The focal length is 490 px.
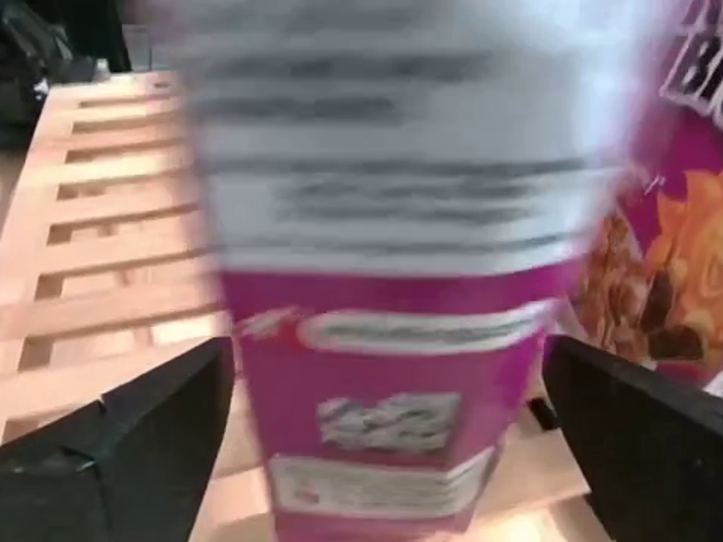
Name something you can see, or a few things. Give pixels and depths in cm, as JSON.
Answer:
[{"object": "pink box", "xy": [384, 377], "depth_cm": 7.1}]

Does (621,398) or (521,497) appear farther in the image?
(521,497)

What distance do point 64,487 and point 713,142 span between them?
0.389 ft

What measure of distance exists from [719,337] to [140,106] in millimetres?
253

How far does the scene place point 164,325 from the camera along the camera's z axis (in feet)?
0.47

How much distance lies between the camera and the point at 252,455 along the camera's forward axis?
11.5cm

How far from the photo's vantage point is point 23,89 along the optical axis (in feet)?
1.58

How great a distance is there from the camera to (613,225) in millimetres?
124

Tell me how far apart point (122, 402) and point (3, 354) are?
8.7 cm

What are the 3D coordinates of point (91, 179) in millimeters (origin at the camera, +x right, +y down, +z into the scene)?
(-110, -37, 194)

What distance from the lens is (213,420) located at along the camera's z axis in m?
0.09

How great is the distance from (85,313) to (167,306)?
0.02m

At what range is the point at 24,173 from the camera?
19.4 centimetres

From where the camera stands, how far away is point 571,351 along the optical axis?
0.10 metres

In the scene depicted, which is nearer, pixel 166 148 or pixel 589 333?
pixel 589 333

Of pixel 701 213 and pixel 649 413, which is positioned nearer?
pixel 649 413

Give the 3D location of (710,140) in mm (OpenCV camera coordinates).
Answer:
(67, -25, 95)

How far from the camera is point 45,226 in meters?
0.17
